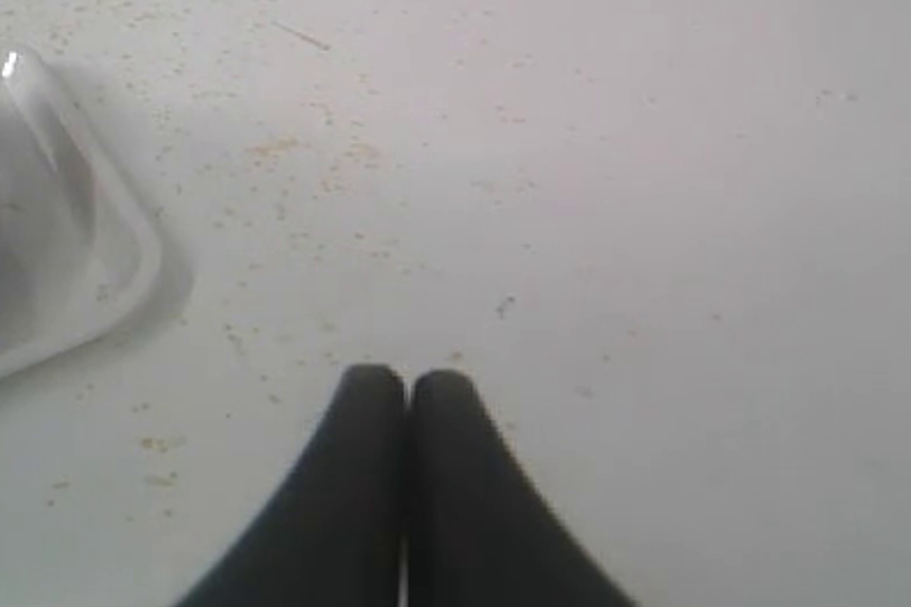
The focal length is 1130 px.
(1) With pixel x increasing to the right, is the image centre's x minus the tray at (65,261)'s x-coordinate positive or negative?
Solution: positive
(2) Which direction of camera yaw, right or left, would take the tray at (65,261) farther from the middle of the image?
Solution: right
